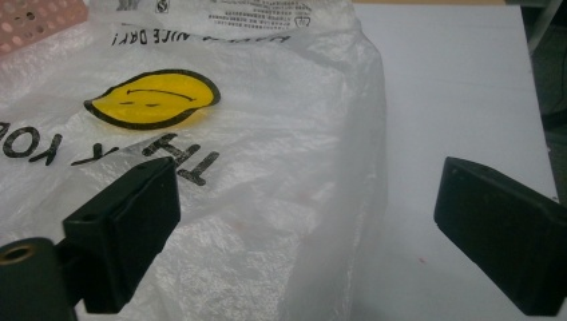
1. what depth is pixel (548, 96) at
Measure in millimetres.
Approximately 1120 millimetres.
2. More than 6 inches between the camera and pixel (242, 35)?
yes
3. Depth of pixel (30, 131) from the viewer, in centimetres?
24.4 centimetres.
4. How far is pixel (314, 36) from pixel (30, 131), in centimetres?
It's about 25.7 centimetres.
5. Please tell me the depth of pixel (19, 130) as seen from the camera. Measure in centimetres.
24.7 centimetres, roughly.
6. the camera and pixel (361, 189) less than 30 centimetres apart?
yes
